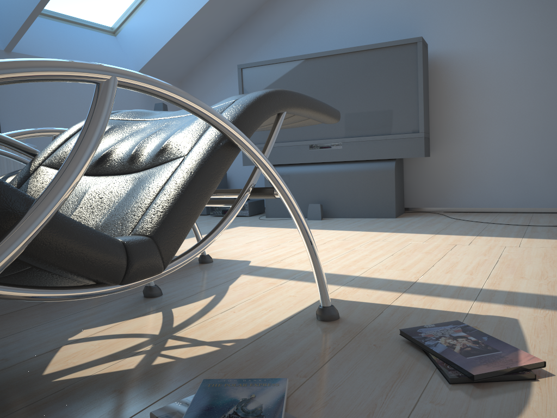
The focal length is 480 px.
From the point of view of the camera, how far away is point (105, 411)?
3.31ft

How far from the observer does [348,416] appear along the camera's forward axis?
0.94 m

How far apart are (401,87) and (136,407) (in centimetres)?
349

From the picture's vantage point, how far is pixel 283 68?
436cm

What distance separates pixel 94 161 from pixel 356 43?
3699mm

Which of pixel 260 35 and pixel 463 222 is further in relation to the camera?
pixel 260 35

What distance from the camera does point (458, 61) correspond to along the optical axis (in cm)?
408

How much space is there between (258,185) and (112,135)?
12.5 ft

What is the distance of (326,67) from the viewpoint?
4.19 meters

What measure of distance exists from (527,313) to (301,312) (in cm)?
70

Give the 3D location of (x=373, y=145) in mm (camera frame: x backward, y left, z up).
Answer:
(-4066, -805, 539)

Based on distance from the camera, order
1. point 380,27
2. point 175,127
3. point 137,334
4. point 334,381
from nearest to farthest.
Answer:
point 334,381 → point 175,127 → point 137,334 → point 380,27

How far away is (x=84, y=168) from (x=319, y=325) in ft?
3.10

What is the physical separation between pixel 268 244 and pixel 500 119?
91.0 inches

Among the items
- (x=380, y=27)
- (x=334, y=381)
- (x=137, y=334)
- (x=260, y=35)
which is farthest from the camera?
(x=260, y=35)

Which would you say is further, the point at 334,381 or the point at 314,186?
the point at 314,186

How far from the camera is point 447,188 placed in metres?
4.23

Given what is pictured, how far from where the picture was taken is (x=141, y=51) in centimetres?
495

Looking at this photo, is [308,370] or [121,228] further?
[308,370]

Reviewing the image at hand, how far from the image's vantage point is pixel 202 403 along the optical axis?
3.16 ft

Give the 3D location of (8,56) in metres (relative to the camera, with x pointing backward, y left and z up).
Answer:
(-3.87, 2.16, 1.22)

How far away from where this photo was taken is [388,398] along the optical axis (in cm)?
101

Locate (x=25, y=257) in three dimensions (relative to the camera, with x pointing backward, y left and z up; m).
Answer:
(-0.75, 0.39, -0.08)
